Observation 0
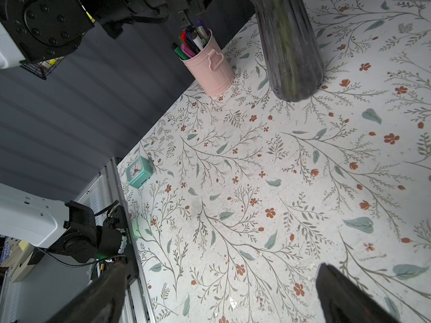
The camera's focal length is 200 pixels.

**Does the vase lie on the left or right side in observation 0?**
Right.

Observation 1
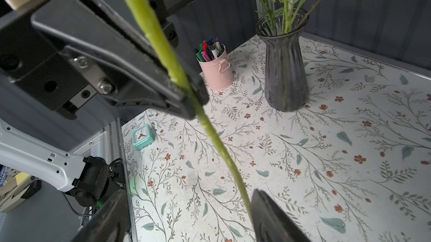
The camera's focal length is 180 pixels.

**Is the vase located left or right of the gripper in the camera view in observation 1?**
Right.

